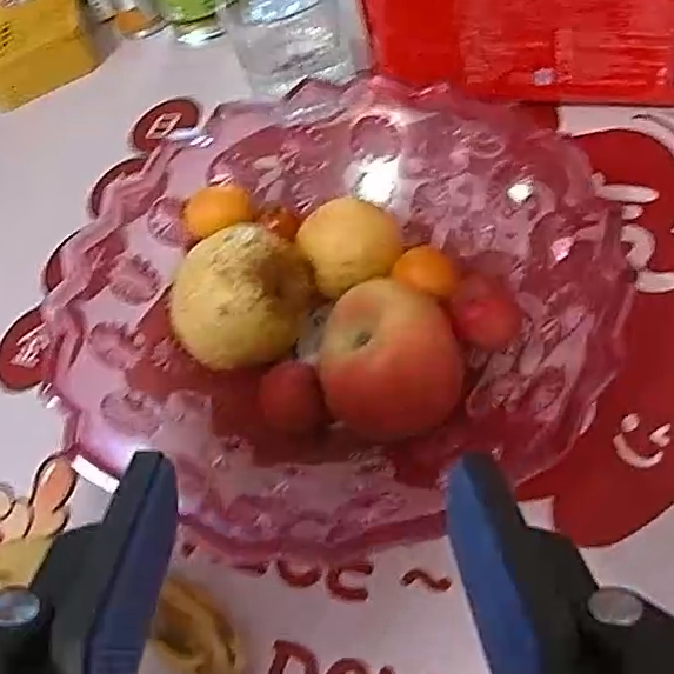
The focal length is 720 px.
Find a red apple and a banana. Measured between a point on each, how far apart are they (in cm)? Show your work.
Red apple: at (389, 351), depth ≈ 28.7 cm
Banana: at (193, 632), depth ≈ 26.1 cm
Gap in the image plane ≈ 13.7 cm
Depth gap = 28.7 - 26.1 = 2.6 cm
Total distance = √(gap in the image plane² + depth gap²) = √(13.7² + 2.6²) = 13.9 cm
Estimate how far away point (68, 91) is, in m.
0.587
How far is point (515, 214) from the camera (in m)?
0.348
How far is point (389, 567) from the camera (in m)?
0.288
